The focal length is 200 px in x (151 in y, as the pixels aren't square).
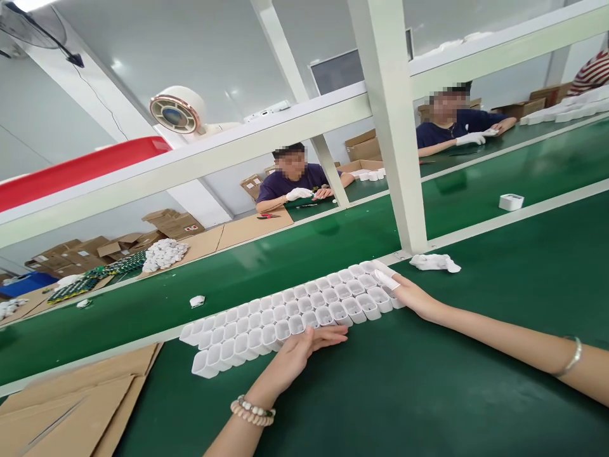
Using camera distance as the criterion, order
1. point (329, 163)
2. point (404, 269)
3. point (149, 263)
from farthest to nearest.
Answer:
point (149, 263) → point (329, 163) → point (404, 269)

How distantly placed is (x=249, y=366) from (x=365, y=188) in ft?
3.927

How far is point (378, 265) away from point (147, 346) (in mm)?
602

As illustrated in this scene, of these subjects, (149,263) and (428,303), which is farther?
(149,263)

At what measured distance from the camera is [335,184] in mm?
801

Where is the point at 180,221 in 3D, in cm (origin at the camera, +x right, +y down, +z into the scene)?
(-227.0, -16.2, 362.3)

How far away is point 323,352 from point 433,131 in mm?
1647

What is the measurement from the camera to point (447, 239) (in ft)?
1.662

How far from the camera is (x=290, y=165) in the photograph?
1058 mm

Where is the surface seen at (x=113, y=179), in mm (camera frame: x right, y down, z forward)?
(-282, -97, 291)

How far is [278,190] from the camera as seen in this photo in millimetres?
1184

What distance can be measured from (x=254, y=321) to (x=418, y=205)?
45.3 centimetres

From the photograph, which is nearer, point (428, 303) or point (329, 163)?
point (428, 303)

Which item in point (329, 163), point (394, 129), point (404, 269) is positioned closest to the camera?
point (394, 129)

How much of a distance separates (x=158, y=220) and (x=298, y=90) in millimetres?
4043

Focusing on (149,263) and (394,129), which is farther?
(149,263)

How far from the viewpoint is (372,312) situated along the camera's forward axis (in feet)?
1.212

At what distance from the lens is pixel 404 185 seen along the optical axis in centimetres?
36.5

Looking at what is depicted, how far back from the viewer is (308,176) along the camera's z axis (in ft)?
3.924

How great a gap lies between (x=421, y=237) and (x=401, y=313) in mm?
216

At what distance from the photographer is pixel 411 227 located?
431mm

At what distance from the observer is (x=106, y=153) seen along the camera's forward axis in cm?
29.4

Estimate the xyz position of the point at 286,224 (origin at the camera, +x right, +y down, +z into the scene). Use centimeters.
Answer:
(-8.1, -2.4, 91.5)
